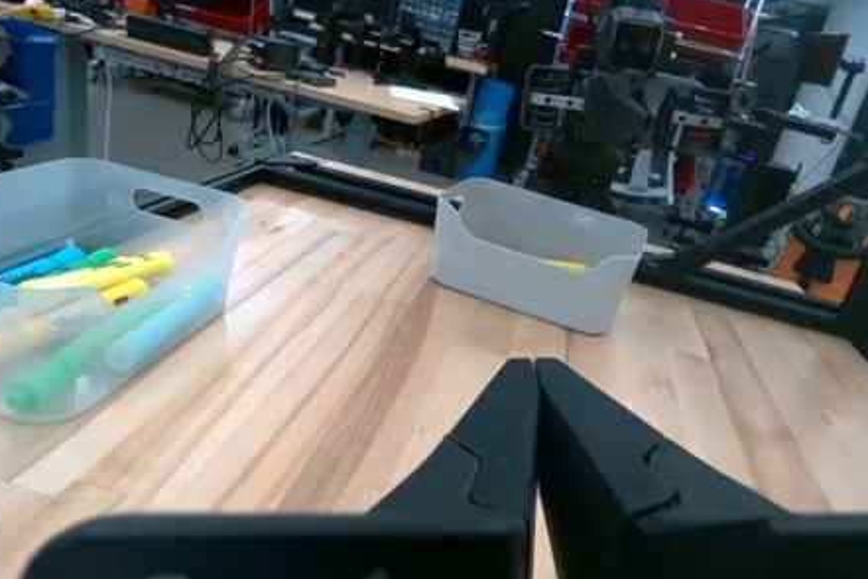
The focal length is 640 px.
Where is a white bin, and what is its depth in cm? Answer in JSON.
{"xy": [516, 229], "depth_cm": 68.3}
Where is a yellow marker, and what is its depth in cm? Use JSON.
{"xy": [113, 272], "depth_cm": 43.3}
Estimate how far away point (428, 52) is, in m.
2.69
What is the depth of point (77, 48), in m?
2.59
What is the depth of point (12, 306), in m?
0.29
